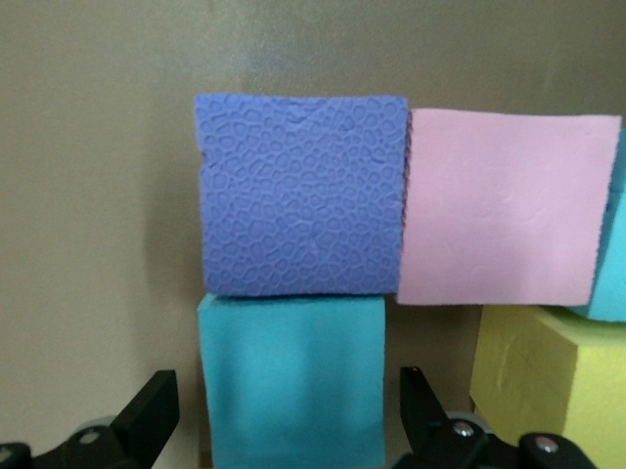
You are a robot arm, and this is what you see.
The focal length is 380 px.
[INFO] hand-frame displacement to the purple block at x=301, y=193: Right 1 centimeter / up 8 centimeters / back 5 centimeters.
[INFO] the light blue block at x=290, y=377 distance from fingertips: 4 centimeters.
